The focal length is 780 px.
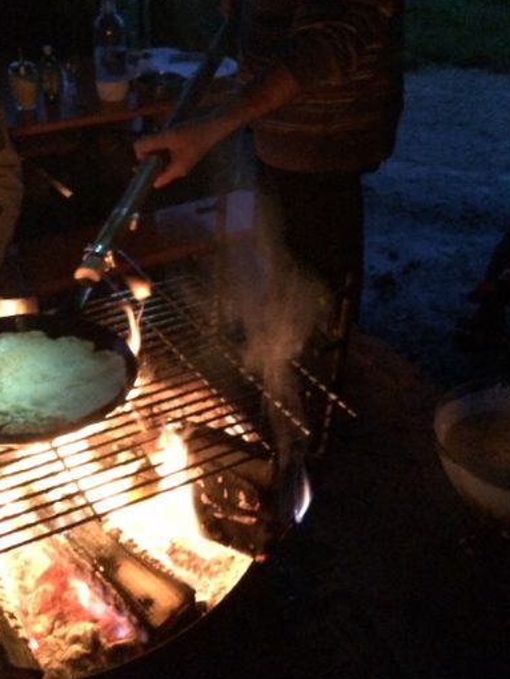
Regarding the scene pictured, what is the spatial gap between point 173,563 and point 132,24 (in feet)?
26.6

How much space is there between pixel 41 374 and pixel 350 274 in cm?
78

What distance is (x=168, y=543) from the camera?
1.90 m

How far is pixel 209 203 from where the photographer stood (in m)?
4.40

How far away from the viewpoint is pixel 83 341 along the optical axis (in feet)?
6.44

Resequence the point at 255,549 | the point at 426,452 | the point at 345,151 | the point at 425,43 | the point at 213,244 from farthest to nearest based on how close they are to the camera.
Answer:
the point at 425,43, the point at 213,244, the point at 345,151, the point at 426,452, the point at 255,549

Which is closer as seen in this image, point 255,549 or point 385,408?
point 255,549

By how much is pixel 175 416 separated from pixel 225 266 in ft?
7.22

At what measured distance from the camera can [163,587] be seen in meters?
1.66

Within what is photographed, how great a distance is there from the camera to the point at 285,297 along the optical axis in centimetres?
308

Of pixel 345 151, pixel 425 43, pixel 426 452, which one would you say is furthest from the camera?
pixel 425 43

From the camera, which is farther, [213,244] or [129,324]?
[213,244]

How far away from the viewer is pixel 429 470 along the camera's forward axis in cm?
217

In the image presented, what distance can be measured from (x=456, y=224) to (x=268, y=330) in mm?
2882

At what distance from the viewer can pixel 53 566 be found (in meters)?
1.82

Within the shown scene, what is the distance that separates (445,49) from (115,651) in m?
8.98

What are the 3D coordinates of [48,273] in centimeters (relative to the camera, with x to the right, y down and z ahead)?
(-98, -31, 364)

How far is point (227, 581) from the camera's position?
6.09 feet

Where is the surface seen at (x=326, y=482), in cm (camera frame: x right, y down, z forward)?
(19, 38, 212)

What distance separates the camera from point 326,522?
2.02 m

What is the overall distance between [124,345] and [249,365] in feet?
2.04

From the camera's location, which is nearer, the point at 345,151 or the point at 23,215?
the point at 345,151

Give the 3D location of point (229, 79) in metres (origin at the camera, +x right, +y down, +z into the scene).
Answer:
(-0.13, -1.31, 3.84)
